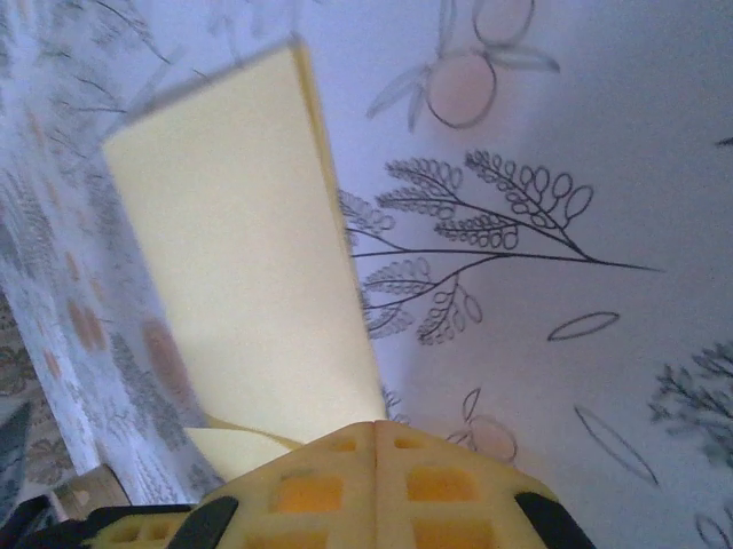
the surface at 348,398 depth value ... 11cm
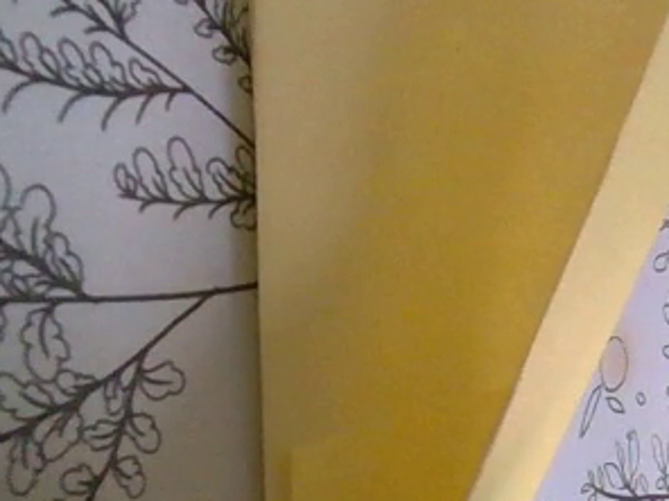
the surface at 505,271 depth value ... 9cm
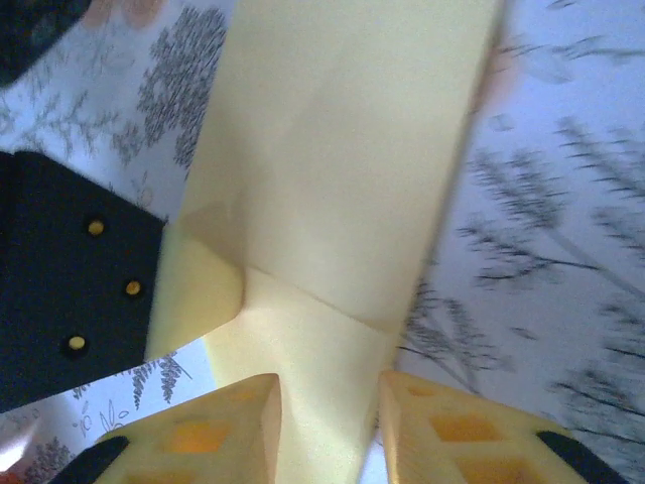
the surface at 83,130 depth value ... 19cm
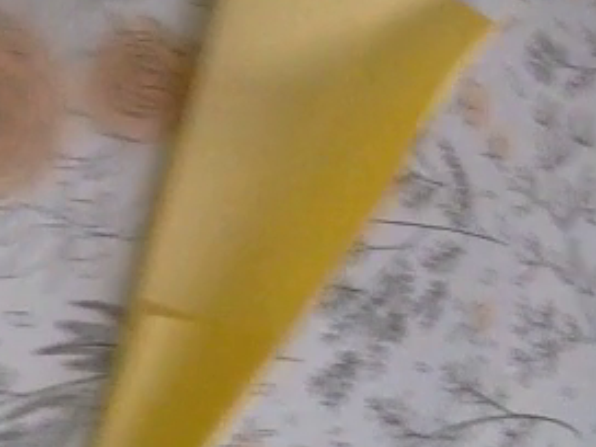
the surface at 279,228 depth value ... 22cm
